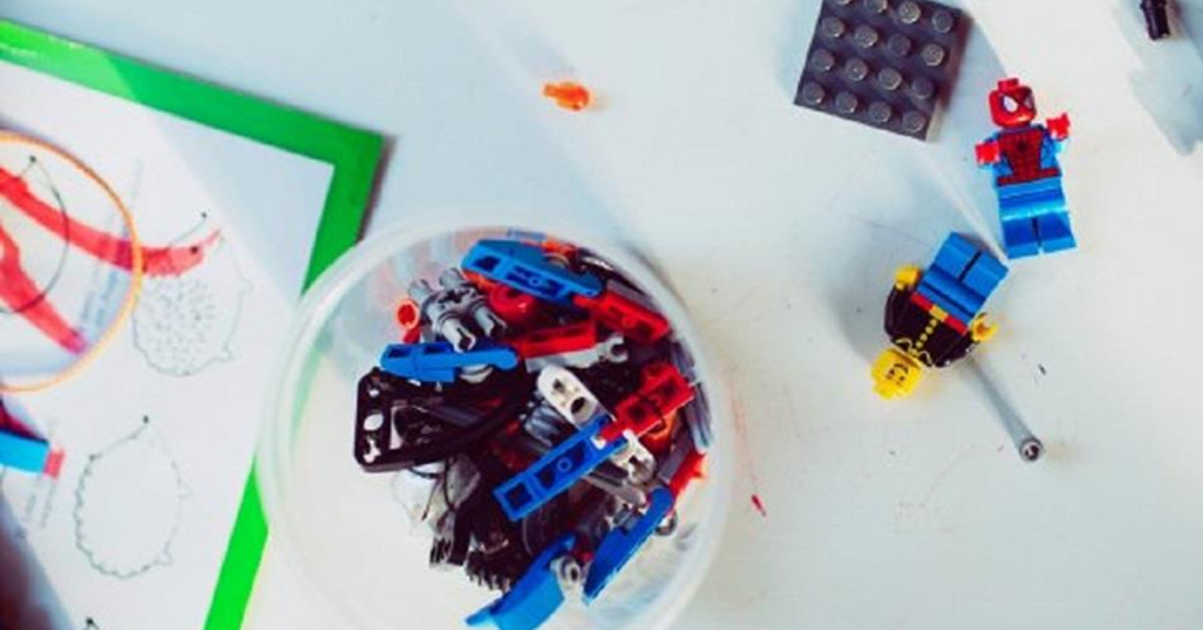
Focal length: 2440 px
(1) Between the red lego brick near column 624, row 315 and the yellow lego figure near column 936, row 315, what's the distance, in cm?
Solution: 6.9 cm
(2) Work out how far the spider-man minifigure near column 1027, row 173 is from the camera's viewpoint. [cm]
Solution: 53.0 cm
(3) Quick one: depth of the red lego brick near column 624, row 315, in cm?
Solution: 54.5 cm
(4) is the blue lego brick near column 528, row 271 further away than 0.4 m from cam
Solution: yep
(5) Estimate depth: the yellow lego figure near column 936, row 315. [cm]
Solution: 53.3 cm
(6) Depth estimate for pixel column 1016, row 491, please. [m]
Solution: 0.542 m
